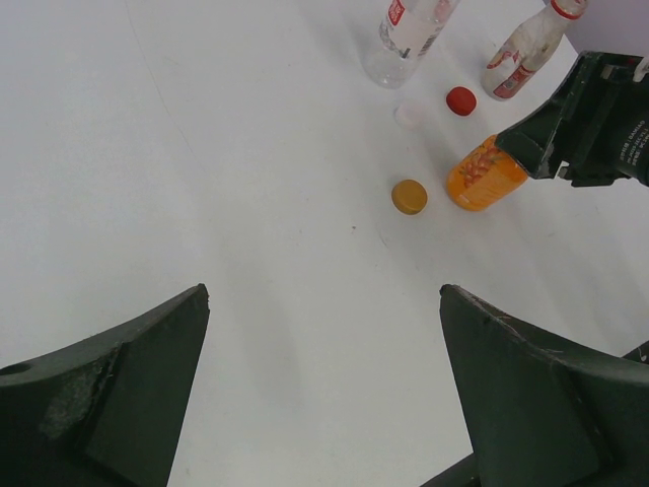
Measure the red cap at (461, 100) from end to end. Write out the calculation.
Physical size ≈ 4.1 cm
Edge pixels: (451, 90), (472, 112)
Size in the image = sqrt((472 - 451)^2 + (112 - 90)^2) = 30 px
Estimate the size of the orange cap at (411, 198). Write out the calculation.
Physical size ≈ 4.0 cm
Edge pixels: (397, 184), (422, 209)
Size in the image = sqrt((422 - 397)^2 + (209 - 184)^2) = 35 px
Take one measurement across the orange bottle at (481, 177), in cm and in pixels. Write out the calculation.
Physical size ≈ 6.0 cm
Edge pixels: (465, 157), (499, 199)
Size in the image = sqrt((499 - 465)^2 + (199 - 157)^2) = 54 px
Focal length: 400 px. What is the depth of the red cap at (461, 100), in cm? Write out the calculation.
Distance from the camera = focal length * physical size / size in the image = 400 * 4.1 / 30 = 54.7 cm
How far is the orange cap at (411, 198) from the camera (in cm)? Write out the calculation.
Distance from the camera = focal length * physical size / size in the image = 400 * 4.0 / 35 = 45.7 cm
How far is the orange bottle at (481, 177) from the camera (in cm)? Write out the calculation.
Distance from the camera = focal length * physical size / size in the image = 400 * 6.0 / 54 = 44.4 cm
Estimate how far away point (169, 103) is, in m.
0.415
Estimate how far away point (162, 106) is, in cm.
41.2
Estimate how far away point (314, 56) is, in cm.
49.4
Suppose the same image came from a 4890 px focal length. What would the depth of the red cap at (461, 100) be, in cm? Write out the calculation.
Distance from the camera = focal length * physical size / size in the image = 4890 * 4.1 / 30 = 668.3 cm
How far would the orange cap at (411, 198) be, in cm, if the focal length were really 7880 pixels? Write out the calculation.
Distance from the camera = focal length * physical size / size in the image = 7880 * 4.0 / 35 = 900.6 cm
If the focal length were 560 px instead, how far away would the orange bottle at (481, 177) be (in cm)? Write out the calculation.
Distance from the camera = focal length * physical size / size in the image = 560 * 6.0 / 54 = 62.2 cm
